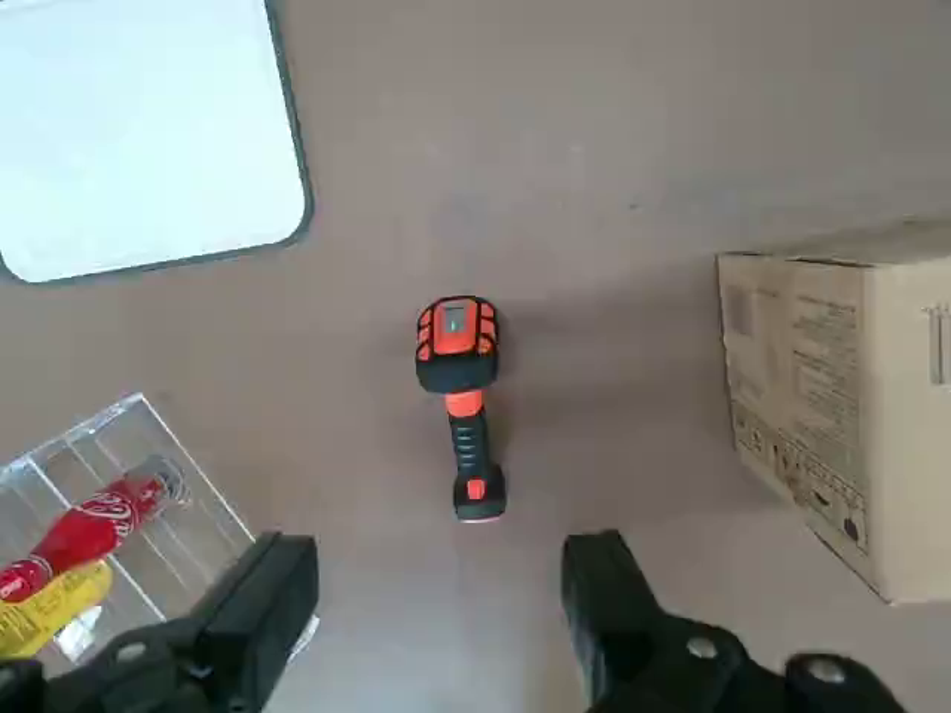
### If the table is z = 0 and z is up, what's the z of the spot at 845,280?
209 mm

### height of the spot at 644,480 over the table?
0 mm

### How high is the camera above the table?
539 mm

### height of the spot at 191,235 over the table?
0 mm

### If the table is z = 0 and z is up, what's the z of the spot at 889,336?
232 mm

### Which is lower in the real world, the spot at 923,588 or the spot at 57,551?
The spot at 57,551

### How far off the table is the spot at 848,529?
200 mm

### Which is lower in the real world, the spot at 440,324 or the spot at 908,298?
The spot at 440,324

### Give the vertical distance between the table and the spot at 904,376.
232 mm

